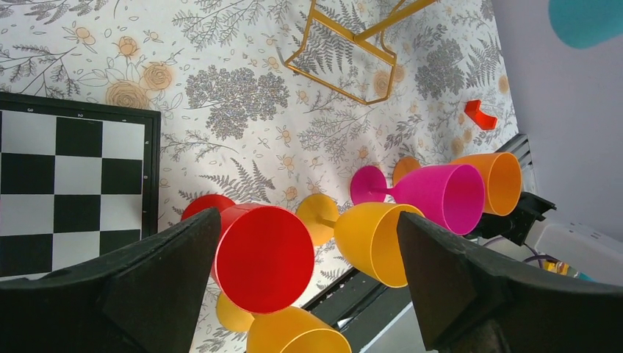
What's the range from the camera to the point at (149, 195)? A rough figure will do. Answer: 13 in from the camera.
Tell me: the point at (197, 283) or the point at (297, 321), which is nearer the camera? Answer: The point at (197, 283) is nearer.
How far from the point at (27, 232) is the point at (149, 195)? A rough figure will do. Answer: Looks like 4 in.
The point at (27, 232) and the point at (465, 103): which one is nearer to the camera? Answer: It's the point at (27, 232).
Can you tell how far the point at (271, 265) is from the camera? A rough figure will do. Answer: Roughly 10 in.
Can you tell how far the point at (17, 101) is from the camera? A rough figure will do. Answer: Estimated at 11 in.
